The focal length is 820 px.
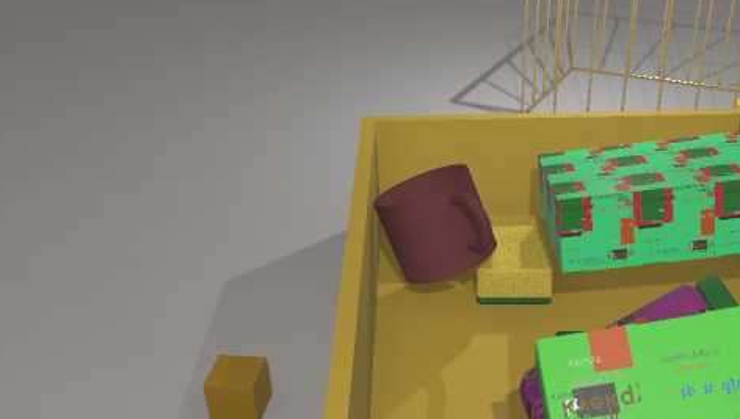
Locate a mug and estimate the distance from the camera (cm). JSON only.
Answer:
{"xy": [436, 225], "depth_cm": 69.8}

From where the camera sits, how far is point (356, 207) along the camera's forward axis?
2.211 feet

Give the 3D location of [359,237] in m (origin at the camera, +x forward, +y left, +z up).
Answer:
(0.631, 0.007, -0.022)

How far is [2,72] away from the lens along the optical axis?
1.41m

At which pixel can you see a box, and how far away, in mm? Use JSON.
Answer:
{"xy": [668, 201], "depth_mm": 632}

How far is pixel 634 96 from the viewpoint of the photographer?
1.20 meters

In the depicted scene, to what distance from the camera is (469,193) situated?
2.336ft

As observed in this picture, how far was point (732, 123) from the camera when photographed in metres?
0.82

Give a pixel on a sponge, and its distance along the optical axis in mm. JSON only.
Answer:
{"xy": [516, 262], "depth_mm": 735}

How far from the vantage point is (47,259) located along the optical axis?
2.853 feet

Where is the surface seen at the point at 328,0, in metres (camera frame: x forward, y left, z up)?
(1.751, 0.081, 0.427)

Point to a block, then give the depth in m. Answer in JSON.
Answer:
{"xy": [237, 389], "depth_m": 0.613}

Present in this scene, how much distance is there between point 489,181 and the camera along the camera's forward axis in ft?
2.83

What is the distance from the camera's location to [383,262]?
82.0 cm
